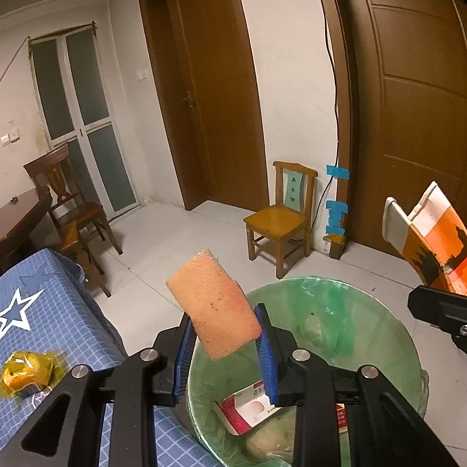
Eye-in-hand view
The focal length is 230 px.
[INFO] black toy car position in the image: Not found.
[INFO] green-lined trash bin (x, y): x=388, y=334
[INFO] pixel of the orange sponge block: x=214, y=303
